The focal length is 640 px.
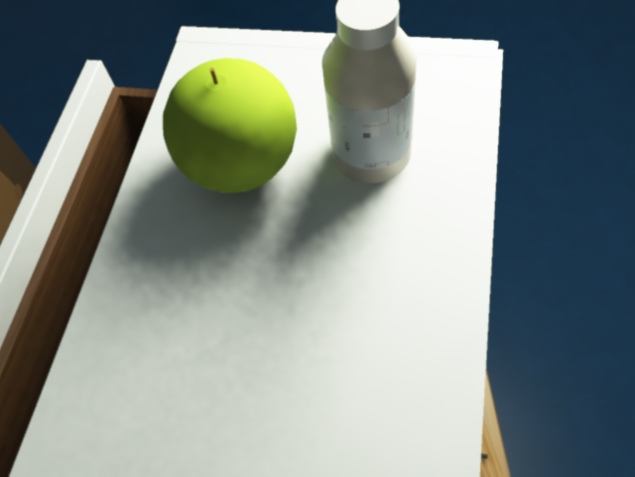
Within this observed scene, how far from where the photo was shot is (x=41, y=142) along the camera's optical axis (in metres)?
2.026

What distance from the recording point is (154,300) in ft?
1.203

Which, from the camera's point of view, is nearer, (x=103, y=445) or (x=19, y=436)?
(x=103, y=445)

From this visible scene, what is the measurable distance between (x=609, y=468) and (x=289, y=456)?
1.326m

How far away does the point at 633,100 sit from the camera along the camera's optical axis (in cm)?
188.6

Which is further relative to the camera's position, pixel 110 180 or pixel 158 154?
pixel 110 180

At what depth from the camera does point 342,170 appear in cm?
39.5

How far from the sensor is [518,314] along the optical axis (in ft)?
5.235

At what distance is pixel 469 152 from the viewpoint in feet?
1.304

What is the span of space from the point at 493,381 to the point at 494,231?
41.2 centimetres

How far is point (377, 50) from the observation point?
31.4cm

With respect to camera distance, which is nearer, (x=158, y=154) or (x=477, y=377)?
(x=477, y=377)

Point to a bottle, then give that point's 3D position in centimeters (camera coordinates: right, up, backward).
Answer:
[370,90], at (2.7, 7.5, -32.4)

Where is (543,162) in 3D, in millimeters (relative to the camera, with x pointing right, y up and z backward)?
(636, 214, -1810)

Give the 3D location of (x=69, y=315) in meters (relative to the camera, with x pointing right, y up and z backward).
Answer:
(-0.187, -0.058, -0.475)

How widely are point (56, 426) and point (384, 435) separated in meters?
0.173

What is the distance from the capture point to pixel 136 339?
35.6cm

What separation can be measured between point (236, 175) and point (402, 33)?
0.116 metres
